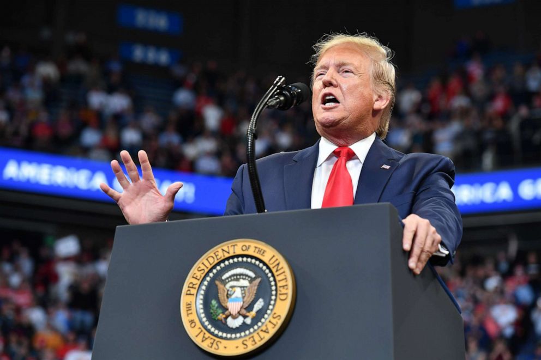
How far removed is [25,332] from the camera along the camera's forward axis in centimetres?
770

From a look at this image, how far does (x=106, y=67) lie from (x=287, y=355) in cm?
1235

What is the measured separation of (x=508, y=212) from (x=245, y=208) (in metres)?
9.31

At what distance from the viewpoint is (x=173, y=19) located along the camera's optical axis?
1592cm

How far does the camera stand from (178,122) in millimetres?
12305

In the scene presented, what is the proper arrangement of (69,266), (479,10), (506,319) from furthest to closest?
1. (479,10)
2. (69,266)
3. (506,319)

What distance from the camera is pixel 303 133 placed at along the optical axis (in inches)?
520

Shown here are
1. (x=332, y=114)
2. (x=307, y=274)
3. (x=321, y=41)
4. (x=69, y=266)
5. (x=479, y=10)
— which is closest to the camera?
(x=307, y=274)

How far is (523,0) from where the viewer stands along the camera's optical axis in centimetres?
1534

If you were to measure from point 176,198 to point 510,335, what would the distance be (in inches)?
201

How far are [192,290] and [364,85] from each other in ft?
2.77

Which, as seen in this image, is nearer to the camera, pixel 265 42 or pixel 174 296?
pixel 174 296

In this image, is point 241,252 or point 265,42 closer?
point 241,252

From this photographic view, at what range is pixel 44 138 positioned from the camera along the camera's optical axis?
10.5 meters

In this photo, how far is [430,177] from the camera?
6.27ft

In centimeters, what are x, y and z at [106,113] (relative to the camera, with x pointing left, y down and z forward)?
(241, -98, 1162)

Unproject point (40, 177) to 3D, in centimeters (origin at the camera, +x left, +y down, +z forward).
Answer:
(305, -4, 1045)

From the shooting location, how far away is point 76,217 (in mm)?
11398

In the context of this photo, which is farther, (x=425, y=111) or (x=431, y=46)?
(x=431, y=46)

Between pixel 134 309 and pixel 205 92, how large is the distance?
1195 centimetres

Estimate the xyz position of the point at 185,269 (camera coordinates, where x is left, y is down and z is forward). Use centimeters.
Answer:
(16, 17, 152)

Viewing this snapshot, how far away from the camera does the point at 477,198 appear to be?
10977 mm

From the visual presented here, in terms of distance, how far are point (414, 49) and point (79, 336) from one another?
35.3 feet
